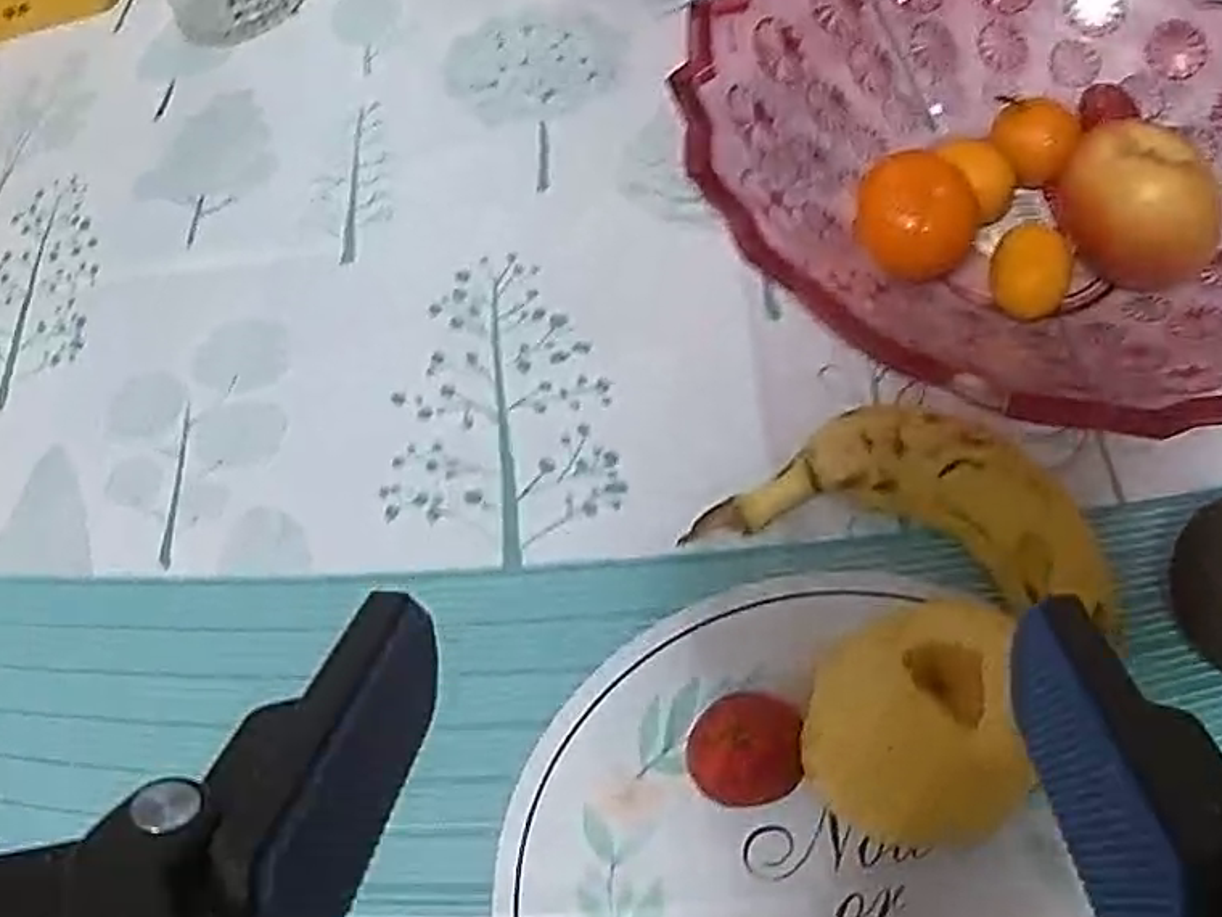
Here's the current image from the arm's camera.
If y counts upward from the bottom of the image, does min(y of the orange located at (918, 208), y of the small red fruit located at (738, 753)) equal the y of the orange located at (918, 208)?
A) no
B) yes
A)
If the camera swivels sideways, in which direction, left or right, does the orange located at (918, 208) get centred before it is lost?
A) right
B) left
A)
